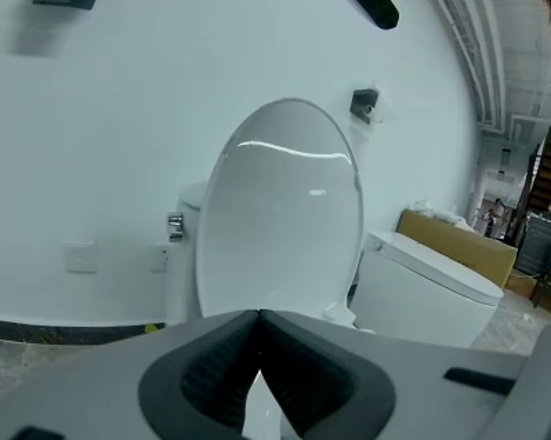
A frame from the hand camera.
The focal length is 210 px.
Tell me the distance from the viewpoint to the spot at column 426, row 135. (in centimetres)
136 centimetres.
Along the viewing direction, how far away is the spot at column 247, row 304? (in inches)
14 inches.
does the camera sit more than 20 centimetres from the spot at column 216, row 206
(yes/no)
Yes.
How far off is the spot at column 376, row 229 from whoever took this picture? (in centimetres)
127 centimetres.
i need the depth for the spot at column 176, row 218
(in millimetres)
319 millimetres.
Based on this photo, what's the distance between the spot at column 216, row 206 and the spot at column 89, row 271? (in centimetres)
52 centimetres.
